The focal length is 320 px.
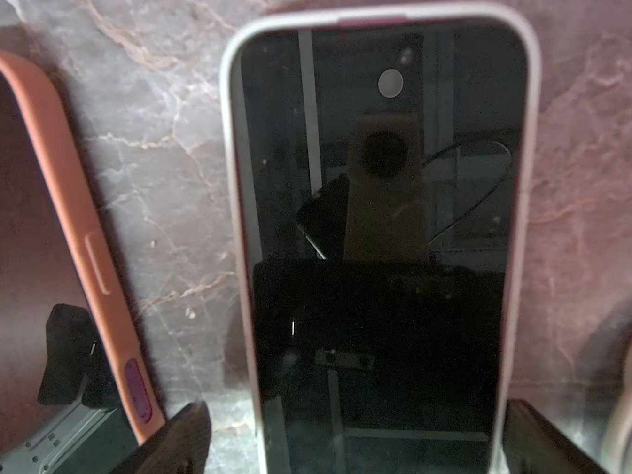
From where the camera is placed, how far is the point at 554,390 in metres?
0.092

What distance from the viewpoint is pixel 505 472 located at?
100 mm

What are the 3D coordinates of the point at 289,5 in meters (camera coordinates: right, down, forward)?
(-0.006, -0.057, 0.086)

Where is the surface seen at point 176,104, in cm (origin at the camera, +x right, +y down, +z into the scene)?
(-3.9, -3.6, 9.7)

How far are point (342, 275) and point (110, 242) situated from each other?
7.6 centimetres

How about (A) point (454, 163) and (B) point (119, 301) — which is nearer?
(A) point (454, 163)

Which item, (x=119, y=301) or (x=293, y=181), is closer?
(x=293, y=181)

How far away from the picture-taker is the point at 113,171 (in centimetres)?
10.5

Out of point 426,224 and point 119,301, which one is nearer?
point 426,224

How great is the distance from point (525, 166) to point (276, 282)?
0.075m

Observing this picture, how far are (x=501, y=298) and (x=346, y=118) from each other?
0.207 feet

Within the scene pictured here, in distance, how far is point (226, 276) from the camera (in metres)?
0.105

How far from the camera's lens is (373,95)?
0.081 meters

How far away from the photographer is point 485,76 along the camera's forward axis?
0.245ft

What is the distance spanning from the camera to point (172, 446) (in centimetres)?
8.1

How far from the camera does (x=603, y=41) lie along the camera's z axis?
0.239 ft

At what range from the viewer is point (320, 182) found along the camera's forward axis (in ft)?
0.287

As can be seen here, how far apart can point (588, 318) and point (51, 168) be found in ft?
0.526

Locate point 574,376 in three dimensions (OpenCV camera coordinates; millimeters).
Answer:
(81, 41, 90)

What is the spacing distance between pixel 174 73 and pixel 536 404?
14.5 cm

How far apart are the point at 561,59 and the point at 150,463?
13.4 cm
